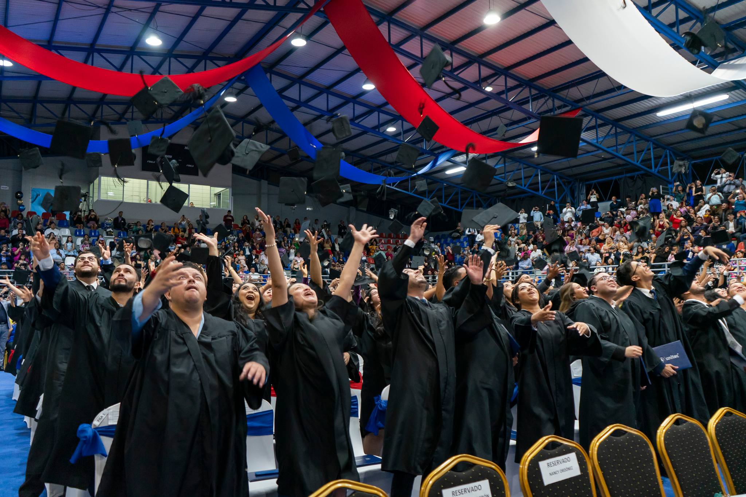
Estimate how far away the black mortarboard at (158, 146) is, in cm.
718.4
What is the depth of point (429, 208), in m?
8.33
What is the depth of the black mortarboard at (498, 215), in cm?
501.6
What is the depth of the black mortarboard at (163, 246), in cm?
595.7
